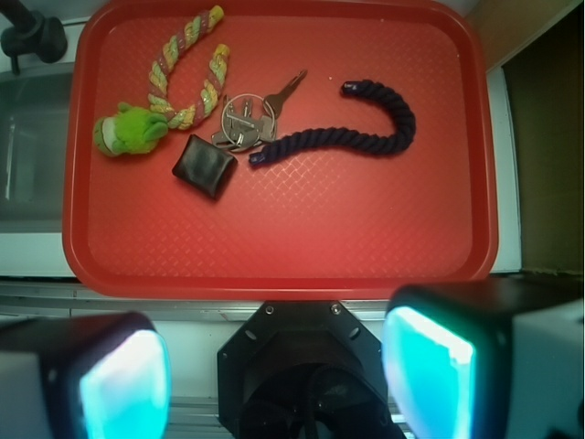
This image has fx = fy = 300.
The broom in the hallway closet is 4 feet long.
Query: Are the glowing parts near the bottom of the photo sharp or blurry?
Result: They look blurry and very bright.
Query: depth of pixel 293,232
I need it in cm. Return JSON.
Result: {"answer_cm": 28.5}
Query: distance from camera to the black pouch at 205,165? I need it in cm. Return JSON.
Result: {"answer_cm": 26.8}
Query: How far is the green animal at 127,129 from where the picture was taken? I need it in cm. Return JSON.
Result: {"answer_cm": 26.3}
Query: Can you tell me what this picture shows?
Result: A red tray seen from above holds a rope toy with a green plush head, a bunch of keys, a small black pouch and a dark twisted rope, with gripper parts at the bottom edge.
Query: How far from the camera would you say the red tray at 275,256 is? I need it in cm. Return JSON.
Result: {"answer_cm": 28.4}
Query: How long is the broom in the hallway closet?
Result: The broom is 4 feet long.
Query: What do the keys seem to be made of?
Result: Metal
